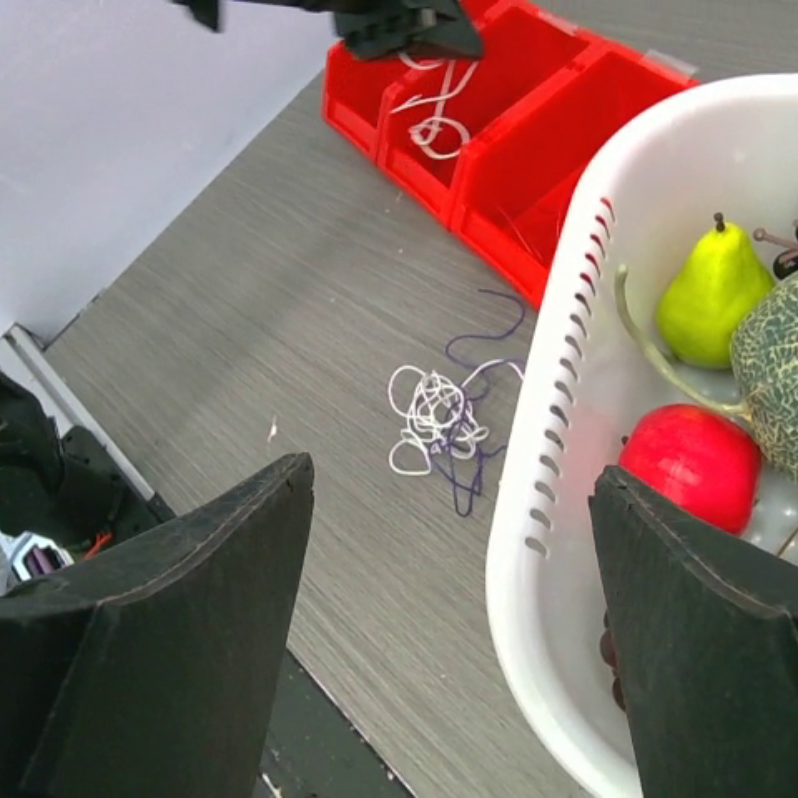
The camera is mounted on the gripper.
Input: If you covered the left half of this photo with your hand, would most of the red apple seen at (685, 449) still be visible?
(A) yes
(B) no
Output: (A) yes
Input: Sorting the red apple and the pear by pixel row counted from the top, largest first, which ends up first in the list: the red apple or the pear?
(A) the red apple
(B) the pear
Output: (A) the red apple
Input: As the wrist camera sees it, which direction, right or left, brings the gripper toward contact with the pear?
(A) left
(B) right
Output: (B) right
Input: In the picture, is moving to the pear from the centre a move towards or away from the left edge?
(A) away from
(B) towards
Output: (A) away from
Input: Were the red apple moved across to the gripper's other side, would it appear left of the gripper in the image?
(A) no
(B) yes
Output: (B) yes
